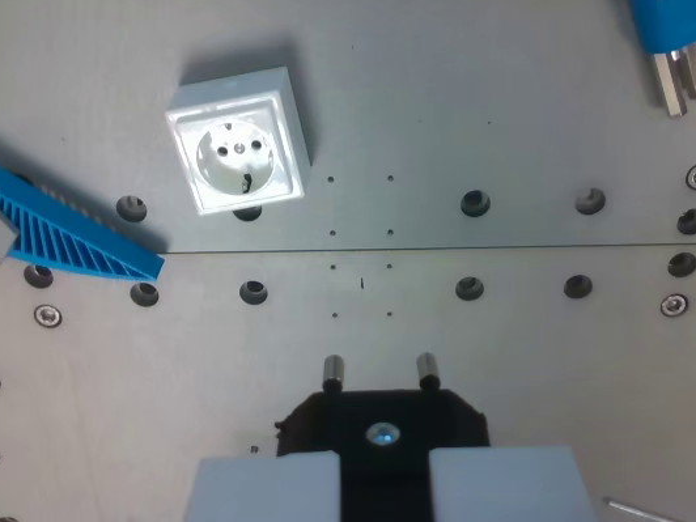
Taking 34cm as the threshold, is the spot at (52, 287) beyond it from the camera?
yes

Now determine: the spot at (118, 118) or the spot at (202, 347), which is farther from the camera?
It's the spot at (202, 347).

what depth is the spot at (665, 297) at
Roughly 52.2cm.

What's the camera's distance to the spot at (12, 315)?
That's 53.1cm.

